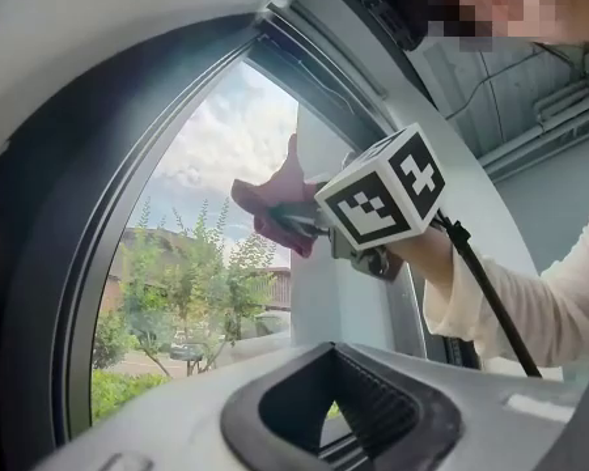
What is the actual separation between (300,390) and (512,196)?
246.6 cm

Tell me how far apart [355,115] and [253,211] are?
0.522m

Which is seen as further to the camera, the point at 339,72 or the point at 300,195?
the point at 339,72

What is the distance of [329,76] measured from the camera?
472 mm

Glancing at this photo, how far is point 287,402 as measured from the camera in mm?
66

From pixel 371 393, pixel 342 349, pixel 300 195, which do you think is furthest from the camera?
pixel 300 195

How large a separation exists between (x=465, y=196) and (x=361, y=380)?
737 millimetres

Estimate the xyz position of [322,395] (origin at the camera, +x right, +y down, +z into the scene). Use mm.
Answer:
(11, 82, 83)

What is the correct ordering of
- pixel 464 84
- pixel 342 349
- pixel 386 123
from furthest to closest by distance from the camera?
1. pixel 464 84
2. pixel 386 123
3. pixel 342 349

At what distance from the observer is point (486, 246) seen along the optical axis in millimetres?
428

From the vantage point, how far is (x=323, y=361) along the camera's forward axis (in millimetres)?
89

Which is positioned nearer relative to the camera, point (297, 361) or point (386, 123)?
point (297, 361)

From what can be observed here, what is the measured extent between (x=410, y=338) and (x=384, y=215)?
554 millimetres

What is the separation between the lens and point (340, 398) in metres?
0.088

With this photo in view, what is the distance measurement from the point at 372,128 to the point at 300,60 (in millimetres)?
319

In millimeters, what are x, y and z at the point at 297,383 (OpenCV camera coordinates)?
(-1, 63, 72)

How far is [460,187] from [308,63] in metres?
0.633

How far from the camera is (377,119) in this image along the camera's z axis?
23.11 inches

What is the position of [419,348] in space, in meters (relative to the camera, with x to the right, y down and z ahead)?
(0.346, 0.326, 0.441)

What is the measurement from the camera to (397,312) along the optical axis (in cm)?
54.7

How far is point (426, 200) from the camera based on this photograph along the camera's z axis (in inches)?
4.48

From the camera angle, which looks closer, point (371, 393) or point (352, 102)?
point (371, 393)

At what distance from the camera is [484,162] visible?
1288mm
